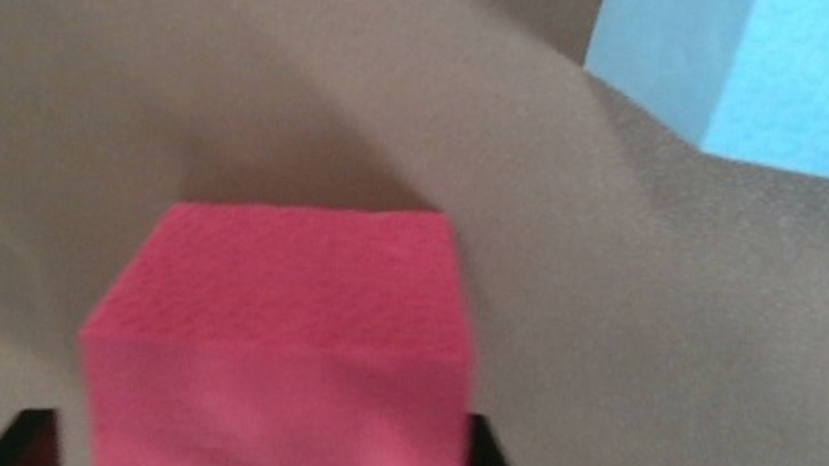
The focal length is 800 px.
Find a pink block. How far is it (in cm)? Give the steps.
Pixel: (280, 354)
Endpoints: (92, 423), (464, 434)
Size in the image = sqrt((464 - 92)^2 + (434 - 423)^2) = 372 px
True size ≈ 5.7 cm
Depth = focal length * true size / size in the image = 800 * 5.7 / 372 = 12.3 cm
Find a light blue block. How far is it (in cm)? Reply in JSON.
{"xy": [776, 17], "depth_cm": 9.6}
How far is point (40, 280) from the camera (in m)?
0.185
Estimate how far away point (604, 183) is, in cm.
16.6
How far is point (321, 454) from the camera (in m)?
0.121
